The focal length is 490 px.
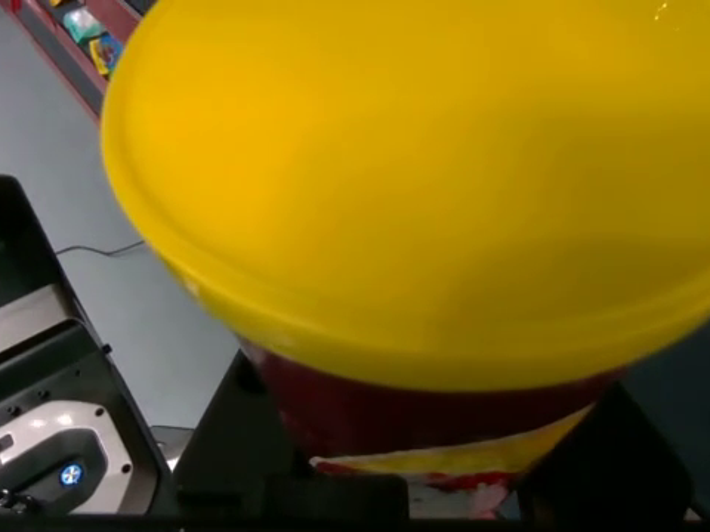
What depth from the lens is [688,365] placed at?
24.6 centimetres

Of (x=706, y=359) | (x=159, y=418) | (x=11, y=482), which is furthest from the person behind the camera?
(x=159, y=418)

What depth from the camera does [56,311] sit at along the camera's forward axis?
501 millimetres

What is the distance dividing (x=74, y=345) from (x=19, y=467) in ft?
0.392

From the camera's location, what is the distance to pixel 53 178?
1.599 m

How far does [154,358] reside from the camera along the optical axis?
128.7cm

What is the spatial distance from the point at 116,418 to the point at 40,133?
1628 mm

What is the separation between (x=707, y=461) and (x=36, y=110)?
210.7 centimetres

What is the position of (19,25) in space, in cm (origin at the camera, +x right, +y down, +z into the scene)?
(-134.9, -96.9, 197.5)

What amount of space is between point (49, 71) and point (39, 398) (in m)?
1.830

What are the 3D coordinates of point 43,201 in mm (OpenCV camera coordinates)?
(-991, -205, 1557)

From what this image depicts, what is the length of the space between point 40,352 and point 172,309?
0.893m

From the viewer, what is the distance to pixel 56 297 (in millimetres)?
510

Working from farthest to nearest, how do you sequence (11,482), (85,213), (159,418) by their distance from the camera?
(85,213) > (159,418) > (11,482)

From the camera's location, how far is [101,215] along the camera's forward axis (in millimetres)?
1526

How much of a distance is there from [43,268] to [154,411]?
78.6cm

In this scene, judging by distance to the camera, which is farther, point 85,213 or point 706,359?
point 85,213

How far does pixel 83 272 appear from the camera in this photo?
4.785 ft

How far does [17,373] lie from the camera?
0.473 metres

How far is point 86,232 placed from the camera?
149.5 centimetres

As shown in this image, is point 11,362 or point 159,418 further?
point 159,418

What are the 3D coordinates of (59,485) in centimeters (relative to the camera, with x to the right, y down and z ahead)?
(-25.2, 18.8, 41.8)

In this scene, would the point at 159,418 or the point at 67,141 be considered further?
the point at 67,141
